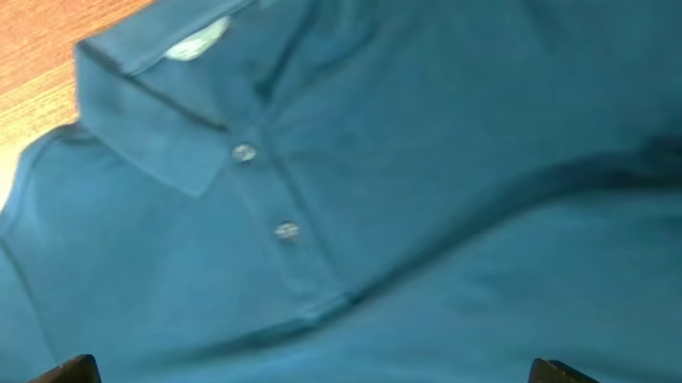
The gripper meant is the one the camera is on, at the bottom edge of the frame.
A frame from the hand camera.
jaw tip to the shirt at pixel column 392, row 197 distance (inches) ... 7.9
